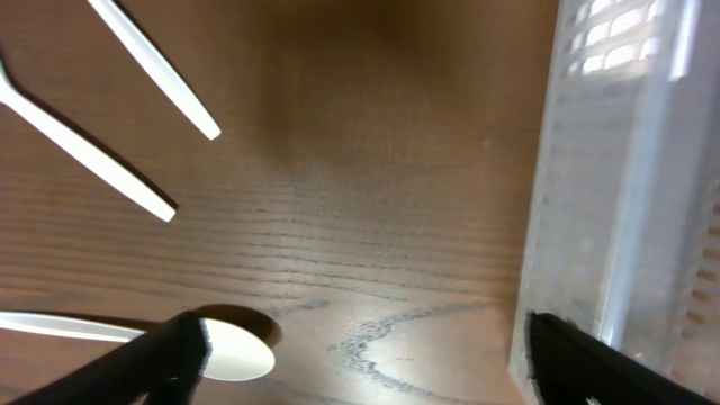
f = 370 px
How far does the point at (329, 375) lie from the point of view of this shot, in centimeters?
23.0 cm

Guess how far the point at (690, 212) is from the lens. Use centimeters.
22.8 cm

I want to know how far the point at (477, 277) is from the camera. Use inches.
8.9 in

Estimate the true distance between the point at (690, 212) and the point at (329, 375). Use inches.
9.8 in

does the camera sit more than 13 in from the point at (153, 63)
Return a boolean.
false

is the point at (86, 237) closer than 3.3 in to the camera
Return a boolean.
false

